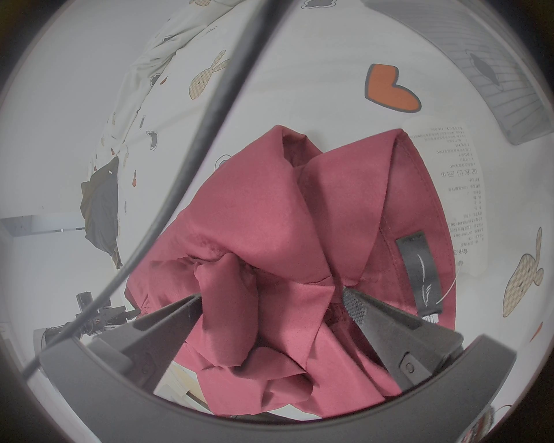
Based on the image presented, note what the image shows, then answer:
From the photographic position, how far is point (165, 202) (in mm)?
185

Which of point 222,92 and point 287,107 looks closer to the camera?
point 287,107

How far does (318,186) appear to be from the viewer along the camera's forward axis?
0.07m

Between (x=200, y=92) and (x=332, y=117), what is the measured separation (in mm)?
180

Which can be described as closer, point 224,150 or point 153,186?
point 224,150

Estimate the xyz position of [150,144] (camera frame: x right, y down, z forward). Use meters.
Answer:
(-0.247, -0.151, 0.218)

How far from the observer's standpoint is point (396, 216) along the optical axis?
0.06 m

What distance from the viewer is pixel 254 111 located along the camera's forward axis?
109 millimetres

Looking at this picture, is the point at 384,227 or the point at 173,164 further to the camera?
the point at 173,164

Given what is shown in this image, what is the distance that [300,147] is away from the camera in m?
0.09

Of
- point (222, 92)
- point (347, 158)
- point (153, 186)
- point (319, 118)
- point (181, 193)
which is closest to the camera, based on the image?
point (347, 158)

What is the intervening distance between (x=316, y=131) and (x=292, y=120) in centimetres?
2.1

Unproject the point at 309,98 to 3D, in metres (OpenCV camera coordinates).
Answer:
(0.024, -0.089, 0.088)

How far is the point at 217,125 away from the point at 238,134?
1.33 inches

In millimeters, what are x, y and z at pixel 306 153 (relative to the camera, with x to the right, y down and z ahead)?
(18, -42, 86)

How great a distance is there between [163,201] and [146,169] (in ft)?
0.41

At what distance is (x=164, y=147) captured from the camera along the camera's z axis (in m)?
0.19

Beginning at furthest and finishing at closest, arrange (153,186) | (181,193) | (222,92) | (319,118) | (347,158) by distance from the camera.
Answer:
(153,186), (181,193), (222,92), (319,118), (347,158)

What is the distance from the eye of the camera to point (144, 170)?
0.23 metres

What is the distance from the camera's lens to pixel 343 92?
0.08 metres

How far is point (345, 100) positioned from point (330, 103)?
0.033 ft

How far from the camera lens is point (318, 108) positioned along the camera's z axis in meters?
0.09
